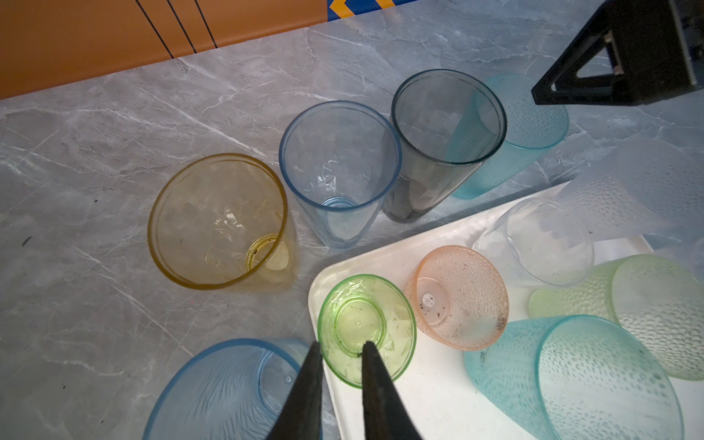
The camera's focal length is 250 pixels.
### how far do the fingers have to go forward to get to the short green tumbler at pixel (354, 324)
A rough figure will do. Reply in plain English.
The forward offset of the short green tumbler at pixel (354, 324) from the gripper's fingertips along the gripper's pointing direction is 118mm.

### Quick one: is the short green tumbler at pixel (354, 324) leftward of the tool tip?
No

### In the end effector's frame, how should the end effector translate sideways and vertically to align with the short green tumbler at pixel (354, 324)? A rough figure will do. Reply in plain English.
Aligning the claw with the short green tumbler at pixel (354, 324) in the gripper's frame takes 13mm to the right and 119mm down.

